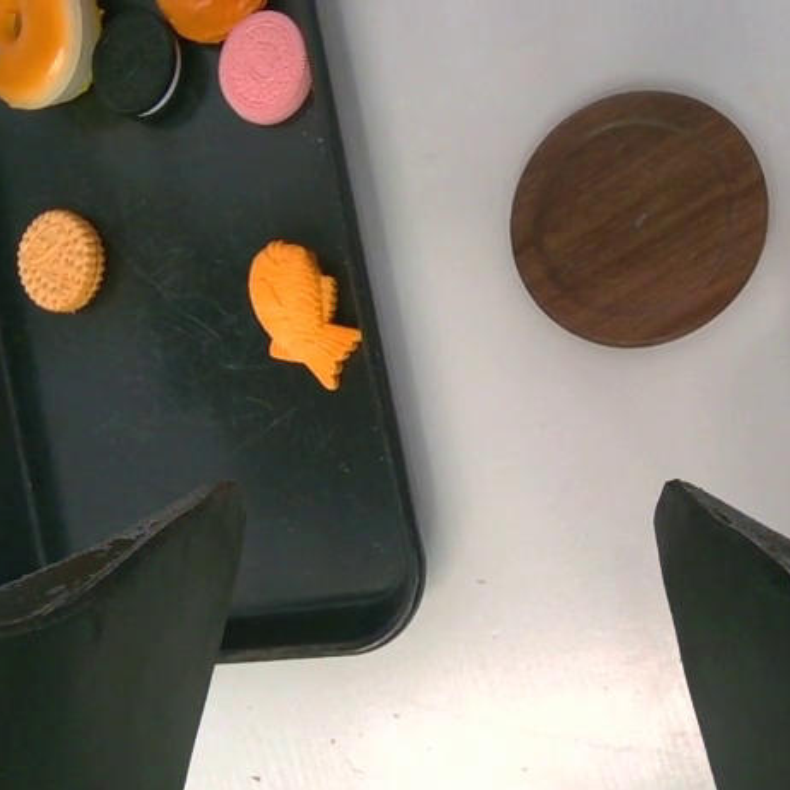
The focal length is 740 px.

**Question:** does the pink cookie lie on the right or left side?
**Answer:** Left.

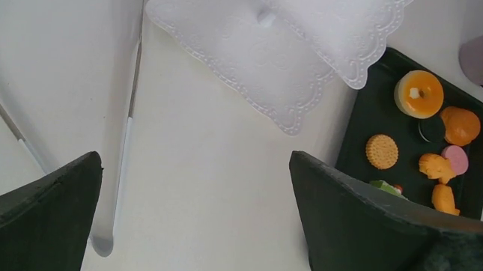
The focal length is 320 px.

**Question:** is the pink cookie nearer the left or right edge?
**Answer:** Right.

